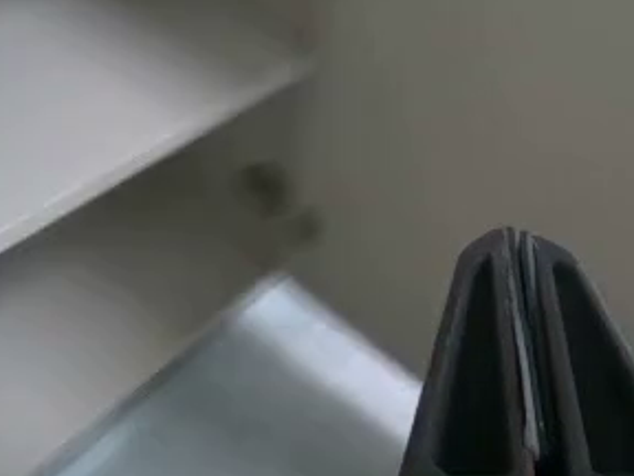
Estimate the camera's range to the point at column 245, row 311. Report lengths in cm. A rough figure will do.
89
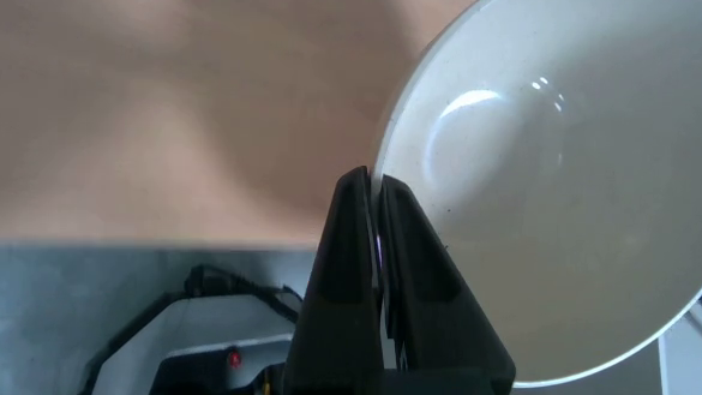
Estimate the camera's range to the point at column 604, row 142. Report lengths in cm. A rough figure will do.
16
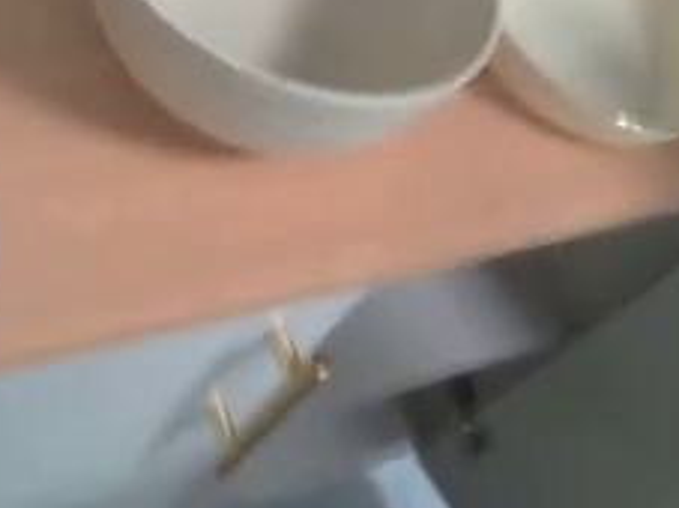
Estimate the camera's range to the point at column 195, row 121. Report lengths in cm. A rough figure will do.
29
